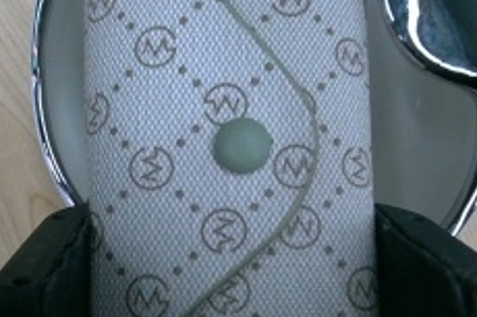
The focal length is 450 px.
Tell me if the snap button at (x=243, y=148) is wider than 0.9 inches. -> No.
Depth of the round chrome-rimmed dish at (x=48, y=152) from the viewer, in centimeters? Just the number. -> 12.7
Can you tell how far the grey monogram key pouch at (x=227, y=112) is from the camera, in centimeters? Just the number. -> 8.5
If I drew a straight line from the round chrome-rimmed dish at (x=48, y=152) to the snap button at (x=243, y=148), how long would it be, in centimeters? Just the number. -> 6.6
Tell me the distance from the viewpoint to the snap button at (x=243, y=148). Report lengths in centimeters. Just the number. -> 8.4
